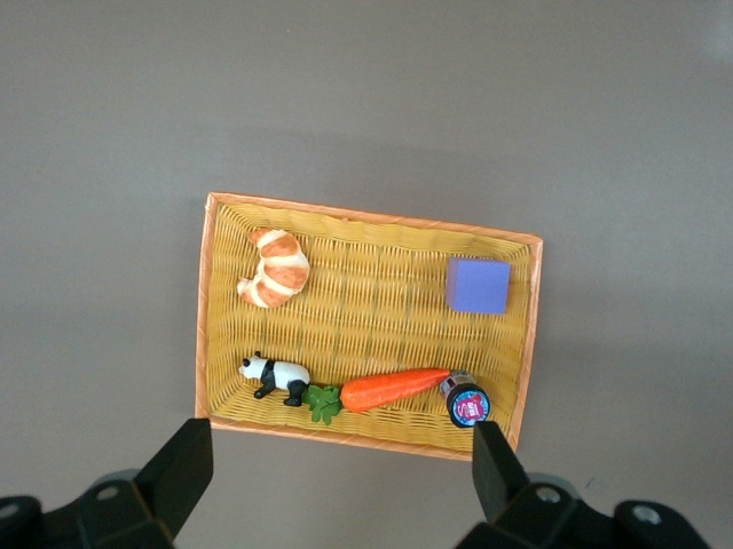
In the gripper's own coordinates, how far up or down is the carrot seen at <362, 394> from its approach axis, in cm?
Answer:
The gripper should go 11.7 cm down.
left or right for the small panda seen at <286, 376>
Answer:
Looks like left.
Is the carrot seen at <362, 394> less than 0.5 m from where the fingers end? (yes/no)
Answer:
Yes
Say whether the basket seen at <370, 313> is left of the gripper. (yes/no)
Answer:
No
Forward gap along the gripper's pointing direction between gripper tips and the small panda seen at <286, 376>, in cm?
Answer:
Estimated 39.0 cm.
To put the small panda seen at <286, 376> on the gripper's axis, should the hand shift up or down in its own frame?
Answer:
It's down in the gripper's frame.
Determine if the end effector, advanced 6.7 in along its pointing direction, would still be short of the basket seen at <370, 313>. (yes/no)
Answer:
Yes
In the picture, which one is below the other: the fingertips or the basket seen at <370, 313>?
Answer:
The fingertips appear below the basket seen at <370, 313> in the picture.
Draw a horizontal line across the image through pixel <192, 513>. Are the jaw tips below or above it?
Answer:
The jaw tips appear above pixel <192, 513> in the image.
